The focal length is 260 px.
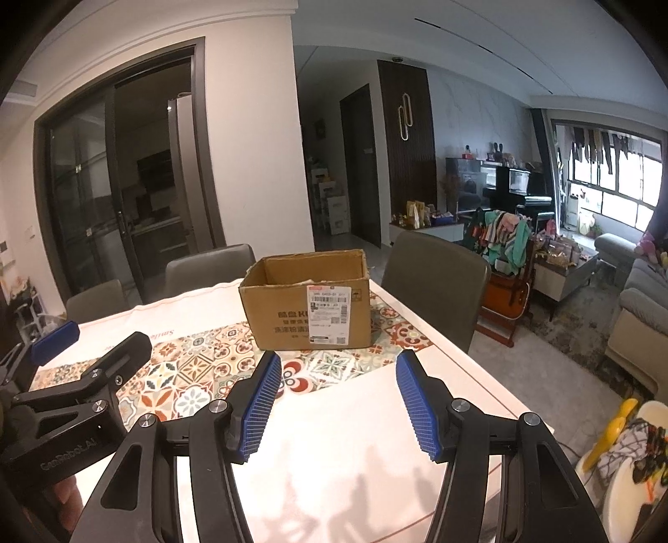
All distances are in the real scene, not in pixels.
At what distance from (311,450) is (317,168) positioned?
4.24m

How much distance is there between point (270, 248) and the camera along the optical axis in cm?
165.3

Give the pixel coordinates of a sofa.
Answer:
(643, 301)

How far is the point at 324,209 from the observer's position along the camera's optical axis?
3.77 m

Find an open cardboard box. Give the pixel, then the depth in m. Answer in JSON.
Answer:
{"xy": [309, 309], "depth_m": 0.441}

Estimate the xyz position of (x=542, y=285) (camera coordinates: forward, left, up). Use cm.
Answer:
(145.8, -150.4, 2.1)

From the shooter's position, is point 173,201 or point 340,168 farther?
point 340,168

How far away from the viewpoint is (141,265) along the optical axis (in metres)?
2.85

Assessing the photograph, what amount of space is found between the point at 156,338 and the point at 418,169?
286.1 cm

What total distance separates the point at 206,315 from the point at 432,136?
116.23 inches

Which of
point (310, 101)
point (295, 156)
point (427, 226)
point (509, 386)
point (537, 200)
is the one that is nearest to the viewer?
point (509, 386)

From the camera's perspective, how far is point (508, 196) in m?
2.90

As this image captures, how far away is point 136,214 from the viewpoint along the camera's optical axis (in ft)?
9.10

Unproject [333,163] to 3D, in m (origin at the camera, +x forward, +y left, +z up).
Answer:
(3.730, 0.060, 1.949)

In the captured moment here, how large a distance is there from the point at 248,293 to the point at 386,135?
2560 millimetres

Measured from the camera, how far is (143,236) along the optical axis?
9.057 ft

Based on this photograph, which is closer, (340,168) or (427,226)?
(427,226)

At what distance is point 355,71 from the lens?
2269 millimetres

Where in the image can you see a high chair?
(628, 464)

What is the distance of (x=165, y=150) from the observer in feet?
8.37
